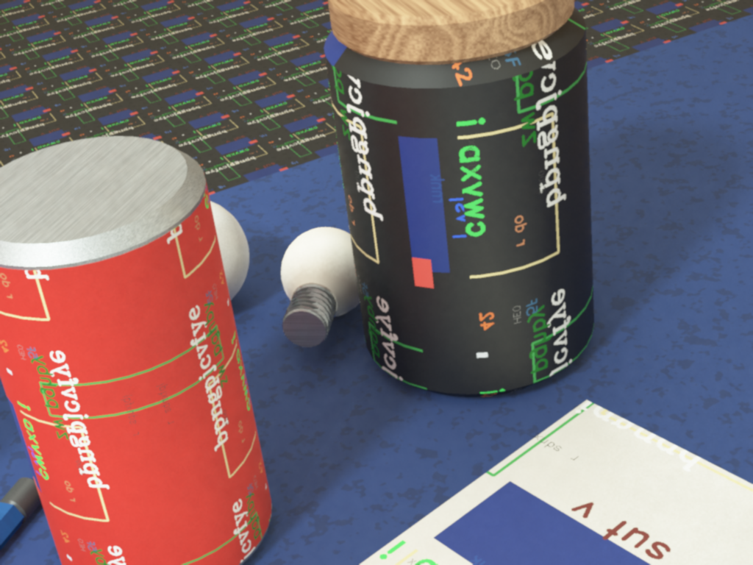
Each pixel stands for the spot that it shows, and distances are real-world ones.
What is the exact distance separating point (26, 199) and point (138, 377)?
5.4 centimetres

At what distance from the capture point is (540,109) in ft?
1.29

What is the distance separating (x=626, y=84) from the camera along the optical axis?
0.64 m

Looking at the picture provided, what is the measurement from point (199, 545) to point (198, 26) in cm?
301.3

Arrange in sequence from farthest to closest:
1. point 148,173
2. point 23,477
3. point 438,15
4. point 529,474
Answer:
1. point 23,477
2. point 529,474
3. point 438,15
4. point 148,173

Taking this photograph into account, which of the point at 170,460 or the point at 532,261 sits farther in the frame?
the point at 532,261

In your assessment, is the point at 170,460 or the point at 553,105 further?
the point at 553,105

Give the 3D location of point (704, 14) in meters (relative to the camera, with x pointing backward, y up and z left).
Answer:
(-2.977, 0.606, -0.741)

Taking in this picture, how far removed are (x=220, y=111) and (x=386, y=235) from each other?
245.3 centimetres

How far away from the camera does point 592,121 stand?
61.5 centimetres

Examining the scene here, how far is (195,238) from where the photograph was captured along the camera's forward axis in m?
0.34

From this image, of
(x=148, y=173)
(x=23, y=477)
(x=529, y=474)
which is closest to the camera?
(x=148, y=173)

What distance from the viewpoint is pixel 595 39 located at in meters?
2.93

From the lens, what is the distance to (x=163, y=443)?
1.150 feet

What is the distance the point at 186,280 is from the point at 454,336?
0.391 ft

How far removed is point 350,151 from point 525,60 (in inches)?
2.54

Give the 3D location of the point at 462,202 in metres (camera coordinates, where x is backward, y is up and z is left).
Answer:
(-0.401, 0.024, -0.026)

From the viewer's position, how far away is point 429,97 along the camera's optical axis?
38.3cm

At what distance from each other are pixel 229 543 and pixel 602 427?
0.13 metres

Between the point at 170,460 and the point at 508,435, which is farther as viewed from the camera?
the point at 508,435

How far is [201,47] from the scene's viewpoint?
3.15m

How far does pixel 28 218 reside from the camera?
0.33 meters

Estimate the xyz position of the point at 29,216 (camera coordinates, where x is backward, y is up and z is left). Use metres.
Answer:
(-0.331, 0.017, 0.087)
